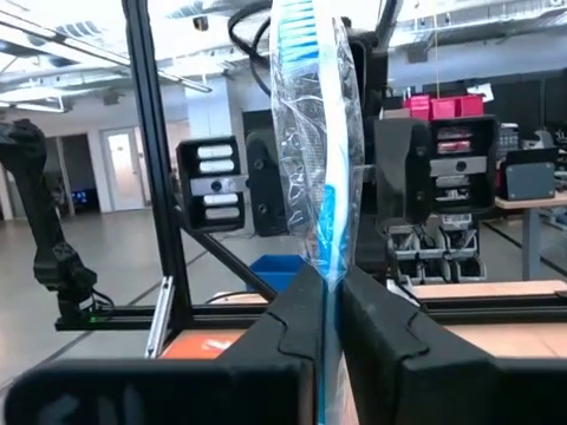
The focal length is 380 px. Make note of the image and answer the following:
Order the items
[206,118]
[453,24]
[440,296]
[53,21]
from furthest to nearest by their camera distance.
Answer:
[206,118] → [453,24] → [53,21] → [440,296]

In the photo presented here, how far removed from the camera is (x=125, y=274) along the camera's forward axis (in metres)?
3.768

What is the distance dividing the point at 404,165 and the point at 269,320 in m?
0.150

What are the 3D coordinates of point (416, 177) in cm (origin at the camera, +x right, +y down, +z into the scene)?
(7.2, -1.9, 20.5)

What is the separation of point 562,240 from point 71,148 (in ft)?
18.847

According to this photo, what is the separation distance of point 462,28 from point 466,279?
352.8 cm

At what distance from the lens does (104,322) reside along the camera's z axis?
76.6 centimetres

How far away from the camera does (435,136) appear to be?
222 mm

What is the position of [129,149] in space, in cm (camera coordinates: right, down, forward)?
(-206.0, -84.4, 511.8)

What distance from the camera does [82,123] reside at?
5047mm

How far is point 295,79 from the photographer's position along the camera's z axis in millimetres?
104

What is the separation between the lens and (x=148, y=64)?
0.664 meters

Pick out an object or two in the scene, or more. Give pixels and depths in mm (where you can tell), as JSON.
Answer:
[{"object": "clear-wrapped toothbrush", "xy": [313, 131]}, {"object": "wrapped toothbrush", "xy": [325, 266], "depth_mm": 95}]

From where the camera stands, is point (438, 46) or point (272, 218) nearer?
point (272, 218)

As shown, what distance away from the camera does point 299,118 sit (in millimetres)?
104

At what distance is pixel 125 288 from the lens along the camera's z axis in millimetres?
3404

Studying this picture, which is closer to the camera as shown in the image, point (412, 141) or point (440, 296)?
point (412, 141)

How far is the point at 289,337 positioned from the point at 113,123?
5.593 m
